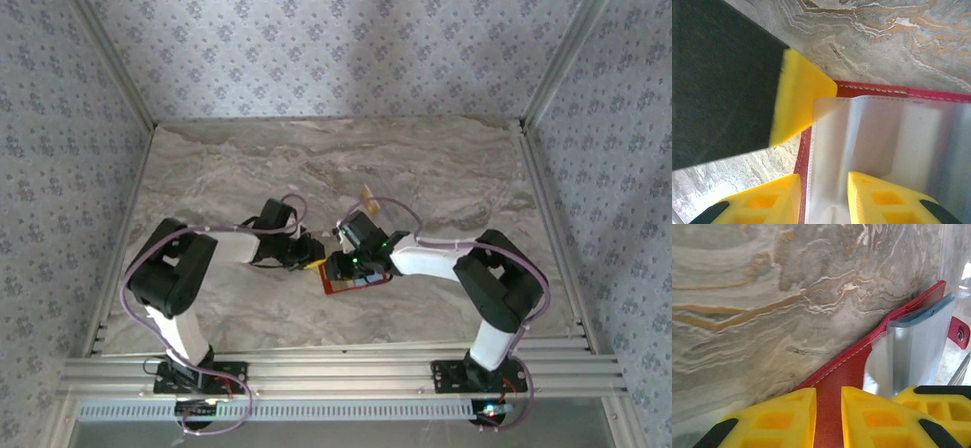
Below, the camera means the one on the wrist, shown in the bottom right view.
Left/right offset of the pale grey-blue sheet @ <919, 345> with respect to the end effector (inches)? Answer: right: 2.3 inches
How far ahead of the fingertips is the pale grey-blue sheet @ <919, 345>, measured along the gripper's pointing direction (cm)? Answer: approximately 4.7 centimeters
